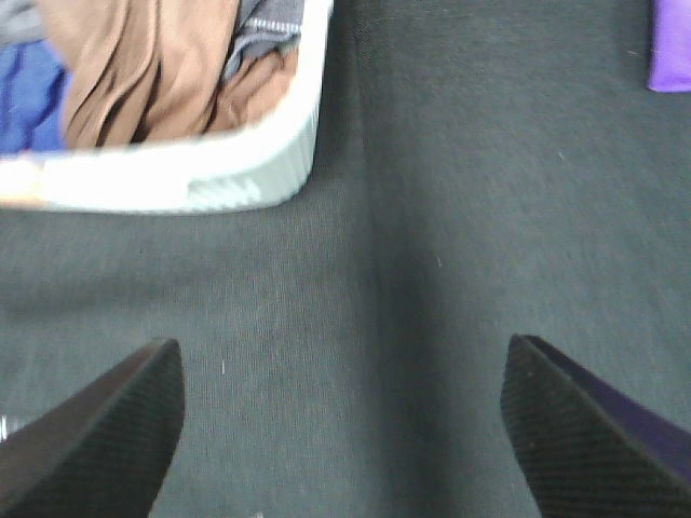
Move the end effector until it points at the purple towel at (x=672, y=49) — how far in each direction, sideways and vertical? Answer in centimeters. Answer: 25.5 centimeters right / 6.0 centimeters up.
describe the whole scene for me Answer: A white bin holding brown, blue and grey fabric sits at the upper left on a dark cloth-like surface. Part of a purple item shows at the top right edge. Two dark gripper fingers come in from the bottom corners, and the space between them looks empty.
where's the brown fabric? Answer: in the white bin
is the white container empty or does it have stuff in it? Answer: It has stuff in it.
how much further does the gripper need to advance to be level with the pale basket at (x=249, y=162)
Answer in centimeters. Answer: Around 15.3 centimeters.
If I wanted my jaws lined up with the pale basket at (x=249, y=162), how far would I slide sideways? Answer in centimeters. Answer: 4.3 centimeters left.
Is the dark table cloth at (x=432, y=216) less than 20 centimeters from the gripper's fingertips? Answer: No.
